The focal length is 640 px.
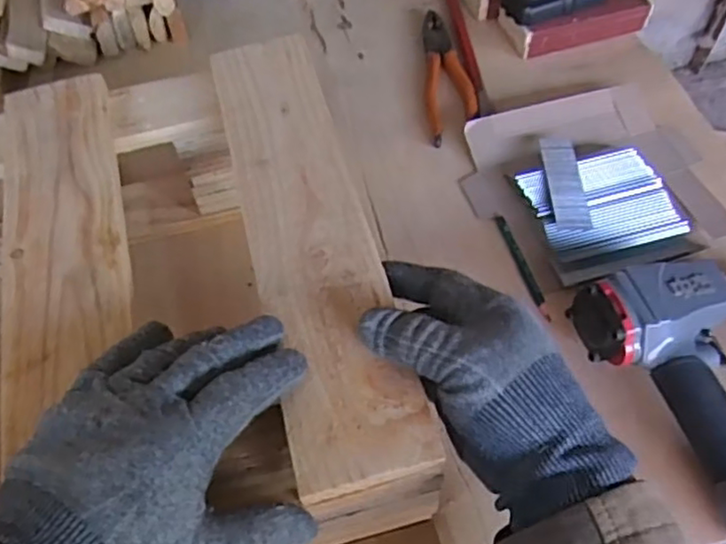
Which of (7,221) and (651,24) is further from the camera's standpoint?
(651,24)

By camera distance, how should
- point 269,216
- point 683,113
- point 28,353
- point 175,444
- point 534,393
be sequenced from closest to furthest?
point 175,444, point 534,393, point 28,353, point 269,216, point 683,113

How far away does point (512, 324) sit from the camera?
33.9cm

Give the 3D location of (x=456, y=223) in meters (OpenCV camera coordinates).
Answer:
(0.082, -0.042, 0.564)

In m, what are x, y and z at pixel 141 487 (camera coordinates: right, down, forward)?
(-0.092, 0.090, 0.266)

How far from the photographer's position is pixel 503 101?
25.49 inches

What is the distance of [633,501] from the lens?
0.956 feet

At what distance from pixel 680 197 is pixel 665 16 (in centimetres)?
98.2

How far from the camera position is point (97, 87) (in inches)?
19.15

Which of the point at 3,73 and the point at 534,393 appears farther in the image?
the point at 3,73

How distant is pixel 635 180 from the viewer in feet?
1.83

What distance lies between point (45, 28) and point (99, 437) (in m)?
0.55

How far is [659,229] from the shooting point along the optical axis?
53.4 centimetres

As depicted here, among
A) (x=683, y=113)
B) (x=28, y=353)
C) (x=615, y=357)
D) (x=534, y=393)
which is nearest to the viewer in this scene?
(x=534, y=393)

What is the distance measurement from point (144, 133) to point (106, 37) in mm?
279

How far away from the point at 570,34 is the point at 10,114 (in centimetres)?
52.9

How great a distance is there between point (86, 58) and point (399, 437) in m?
0.58

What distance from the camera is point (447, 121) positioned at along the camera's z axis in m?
0.62

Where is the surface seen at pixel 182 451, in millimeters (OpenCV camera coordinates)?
(-79, 78, 279)

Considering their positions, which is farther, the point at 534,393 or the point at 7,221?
the point at 7,221

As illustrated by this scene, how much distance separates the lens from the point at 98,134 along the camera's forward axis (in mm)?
456

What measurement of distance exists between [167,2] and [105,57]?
0.327ft

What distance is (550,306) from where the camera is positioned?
1.691 feet
